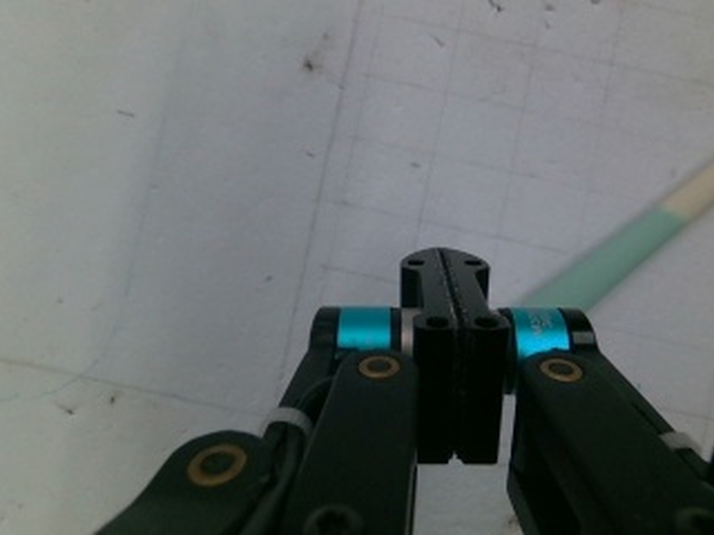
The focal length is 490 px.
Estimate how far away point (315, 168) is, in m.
0.144
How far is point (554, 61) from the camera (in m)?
0.145
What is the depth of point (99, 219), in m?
0.143
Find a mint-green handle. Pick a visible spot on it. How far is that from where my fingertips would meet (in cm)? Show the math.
Where the fingertips would meet: at (434, 299), depth ≈ 11.4 cm
Mint-green handle: at (601, 268), depth ≈ 14.2 cm
Forward = object depth - fingertip depth = 14.2 - 11.4 = 2.8 cm
Right of the fingertips ≈ 5.1 cm
Down from the fingertips ≈ -0.7 cm
Straight-line distance = √(forward² + right² + down²) = √(2.8² + 5.1² + (-0.7)²) = 5.9 cm
